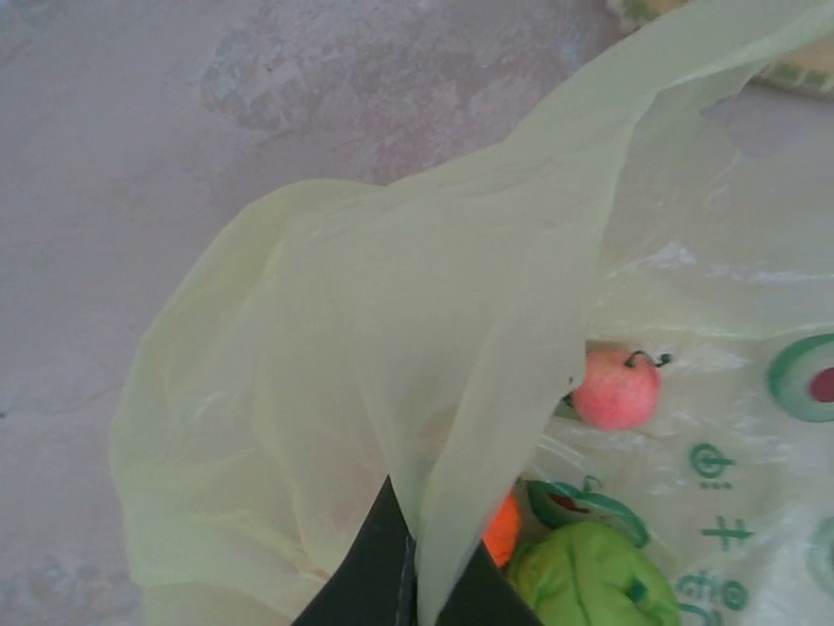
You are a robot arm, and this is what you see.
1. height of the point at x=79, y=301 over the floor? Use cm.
0.0
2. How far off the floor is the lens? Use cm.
28.8
